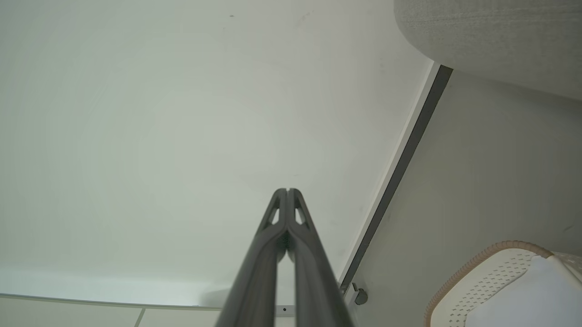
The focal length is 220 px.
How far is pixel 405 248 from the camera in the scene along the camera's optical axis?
2.395ft

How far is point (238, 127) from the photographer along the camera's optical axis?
637 millimetres

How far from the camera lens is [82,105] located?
571 millimetres

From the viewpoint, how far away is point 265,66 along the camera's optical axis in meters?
0.554

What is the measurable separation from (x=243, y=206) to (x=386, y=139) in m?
0.530

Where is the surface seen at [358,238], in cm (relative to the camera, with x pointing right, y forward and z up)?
(28.5, 91.2, -23.9)

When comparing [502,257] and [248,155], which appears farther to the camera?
[248,155]

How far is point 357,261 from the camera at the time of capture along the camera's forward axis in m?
0.997

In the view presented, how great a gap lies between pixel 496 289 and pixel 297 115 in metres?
0.585

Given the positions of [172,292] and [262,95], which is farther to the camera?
[172,292]

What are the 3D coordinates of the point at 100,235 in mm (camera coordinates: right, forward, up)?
(-732, 827, -213)

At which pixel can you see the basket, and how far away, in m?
(491, 277), 0.366 m

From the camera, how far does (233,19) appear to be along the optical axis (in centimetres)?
49.6

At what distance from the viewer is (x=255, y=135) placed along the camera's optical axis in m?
0.652

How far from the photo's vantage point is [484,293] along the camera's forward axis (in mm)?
397

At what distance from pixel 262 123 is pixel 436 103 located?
509 millimetres

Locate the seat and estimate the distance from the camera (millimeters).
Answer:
[491,36], 186 millimeters

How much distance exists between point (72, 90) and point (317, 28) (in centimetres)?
64.6
